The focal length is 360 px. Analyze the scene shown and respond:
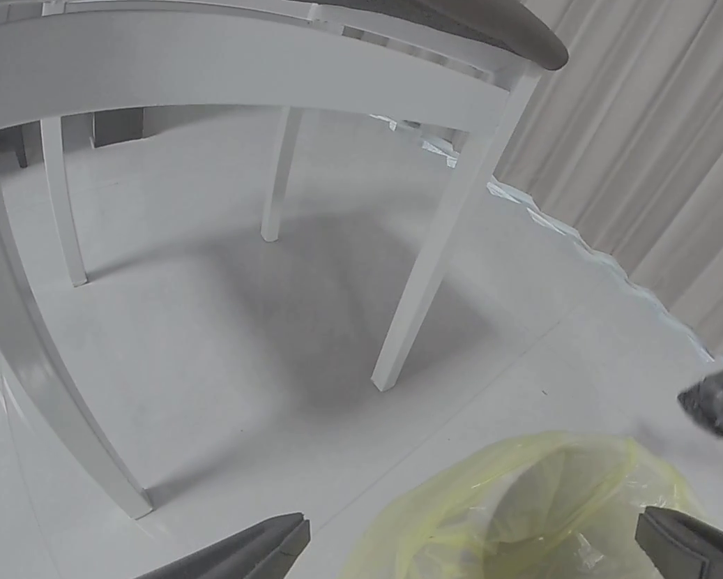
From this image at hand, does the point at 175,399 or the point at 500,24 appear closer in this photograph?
the point at 500,24

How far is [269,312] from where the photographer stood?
22.16 inches

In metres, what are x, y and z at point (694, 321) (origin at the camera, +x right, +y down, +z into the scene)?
(1.093, 0.077, 0.871)

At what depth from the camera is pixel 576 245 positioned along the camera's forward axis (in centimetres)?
114.1

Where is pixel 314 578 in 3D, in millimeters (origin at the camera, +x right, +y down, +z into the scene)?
(-62, 277, 295)

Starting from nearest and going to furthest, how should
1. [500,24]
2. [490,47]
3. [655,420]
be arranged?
[500,24] < [490,47] < [655,420]

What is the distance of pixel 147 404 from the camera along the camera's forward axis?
404mm

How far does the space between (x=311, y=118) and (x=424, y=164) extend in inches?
18.66

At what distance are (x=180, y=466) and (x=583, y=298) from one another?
3.101 ft

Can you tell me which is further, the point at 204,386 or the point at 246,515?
the point at 204,386

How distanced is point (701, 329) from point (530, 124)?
3.230 feet

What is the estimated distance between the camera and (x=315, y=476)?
0.381 meters

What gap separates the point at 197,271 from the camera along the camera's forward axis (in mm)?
598

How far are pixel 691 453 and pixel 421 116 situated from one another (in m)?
0.810

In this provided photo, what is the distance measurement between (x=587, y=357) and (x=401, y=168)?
844 mm

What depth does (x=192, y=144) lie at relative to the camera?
973 mm

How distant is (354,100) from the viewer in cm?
20.0

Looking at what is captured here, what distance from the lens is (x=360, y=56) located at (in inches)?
7.22

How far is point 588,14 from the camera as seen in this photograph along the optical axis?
949 millimetres

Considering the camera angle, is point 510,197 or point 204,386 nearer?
point 204,386

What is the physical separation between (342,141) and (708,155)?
3.962ft

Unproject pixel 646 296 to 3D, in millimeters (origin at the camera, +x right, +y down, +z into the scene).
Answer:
(967, -1, 992)

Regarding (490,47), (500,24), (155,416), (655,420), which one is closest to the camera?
(500,24)
